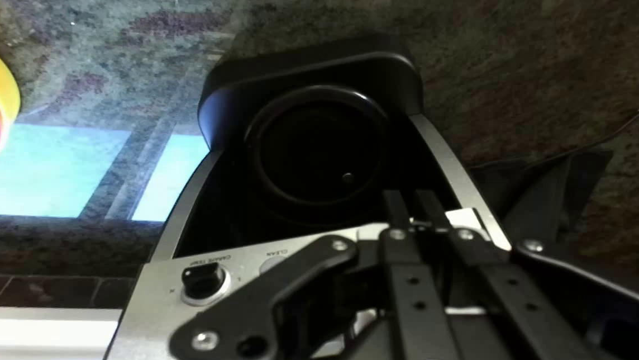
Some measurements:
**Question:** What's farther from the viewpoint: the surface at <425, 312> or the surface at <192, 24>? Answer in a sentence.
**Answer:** For the surface at <425, 312> versus the surface at <192, 24>, the deeper object is the surface at <192, 24>.

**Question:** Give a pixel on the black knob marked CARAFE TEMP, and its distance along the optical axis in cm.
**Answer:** <201, 281>, 18.6cm

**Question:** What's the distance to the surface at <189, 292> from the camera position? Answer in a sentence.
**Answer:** The range from the camera to the surface at <189, 292> is 18.6cm.

